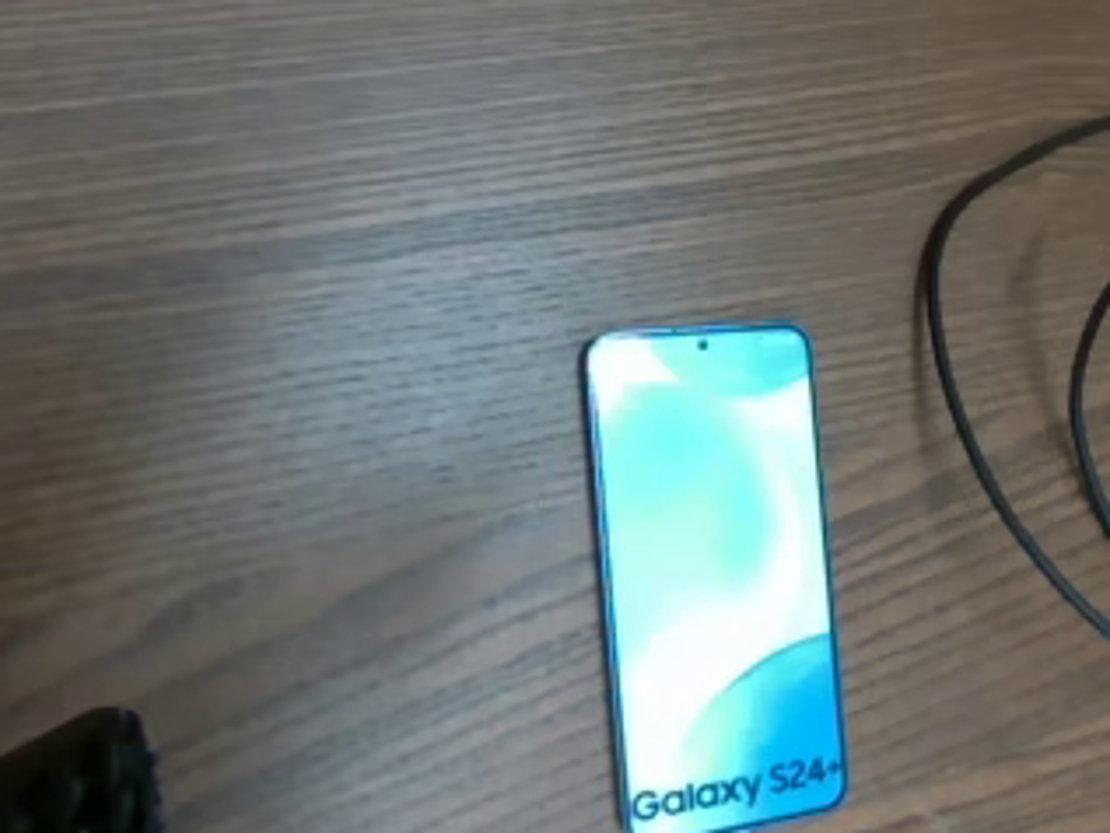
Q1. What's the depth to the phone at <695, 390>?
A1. Roughly 35.9 centimeters from the viewpoint.

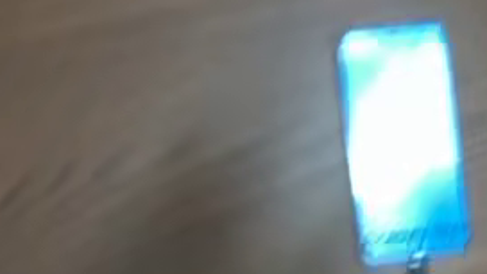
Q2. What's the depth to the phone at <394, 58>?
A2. Roughly 40.3 centimeters from the viewpoint.

